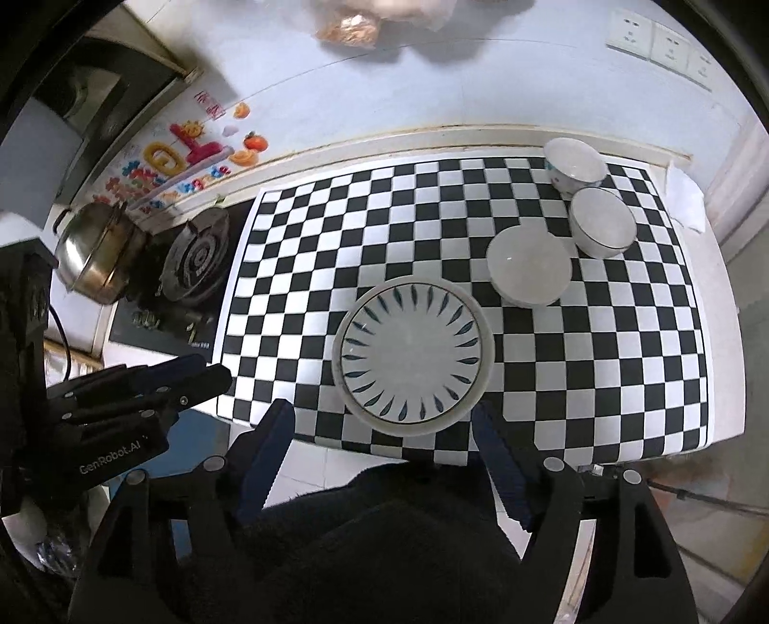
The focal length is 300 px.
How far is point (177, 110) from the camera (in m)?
0.392
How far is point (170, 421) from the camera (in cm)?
15.1
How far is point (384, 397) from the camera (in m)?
0.365
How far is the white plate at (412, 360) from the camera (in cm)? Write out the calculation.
True size ≈ 20.0 cm
Edge pixels: (342, 394), (484, 318)
Size in pixels = √((484 − 342)² + (394 − 318)²) = 161 px
Depth = focal length × true size ÷ size in pixels = 300 × 20.0 ÷ 161 = 37.3 cm
